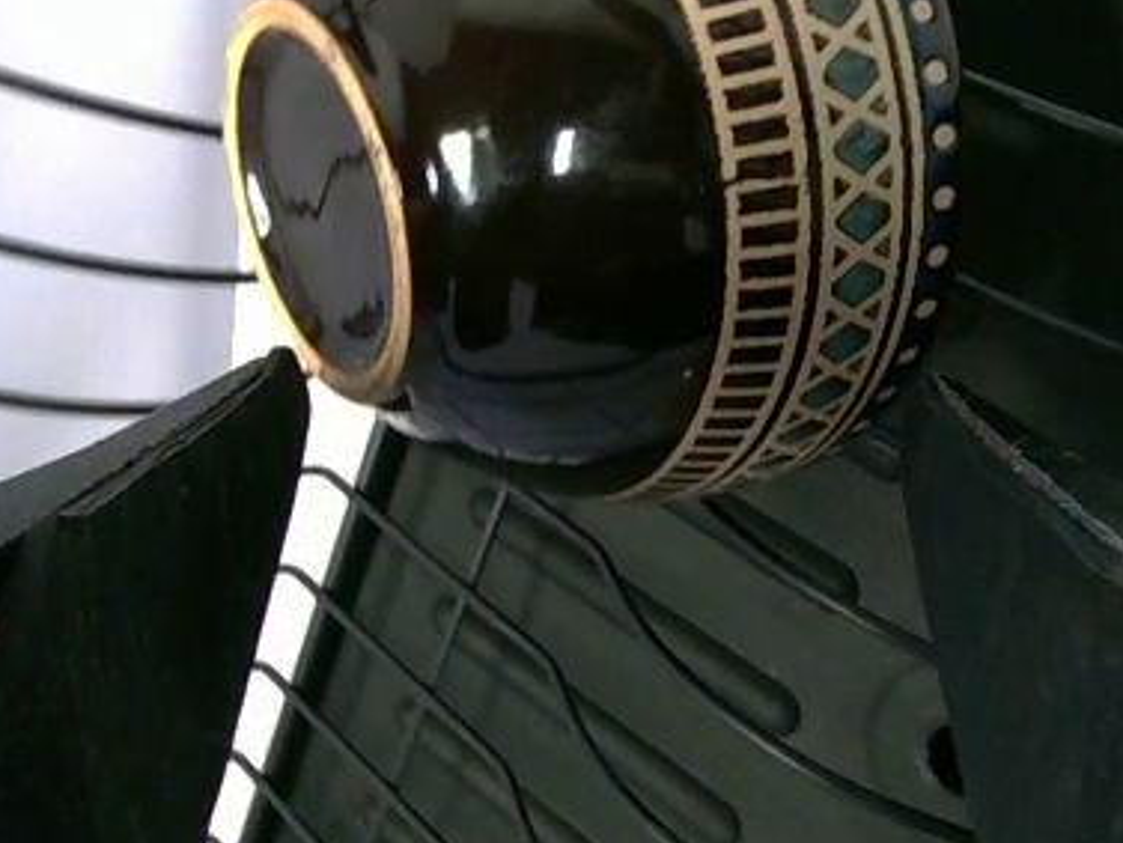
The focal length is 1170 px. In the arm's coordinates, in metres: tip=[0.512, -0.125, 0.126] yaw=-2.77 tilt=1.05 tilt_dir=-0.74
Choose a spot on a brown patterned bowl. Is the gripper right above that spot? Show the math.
Brown patterned bowl: at (609, 105)
Where the gripper would land: (601, 399)
Offset right in the picture ≈ 0.018 m
Offset up in the picture ≈ 0.034 m
Picture right, in the arm's axes = (cos(yaw), sin(yaw)) = (cos(-2.77), sin(-2.77)) = (-0.932, -0.363)
Picture up, in the arm's axes = (-sin(yaw), cos(yaw)) = (0.363, -0.932)
Move = offset right · picture right + offset up · picture up = 0.018 · (-0.932, -0.363) + 0.034 · (0.363, -0.932) = (-0.004, -0.038) m
Goal = tip + move = (0.512, -0.125) + (-0.004, -0.038) = (0.508, -0.163) m
Length of the move = √((-0.004)² + (-0.038)²) = 0.038 m
Lined up (within 0.02 m)? 0.038 ≥ 0.02, so no
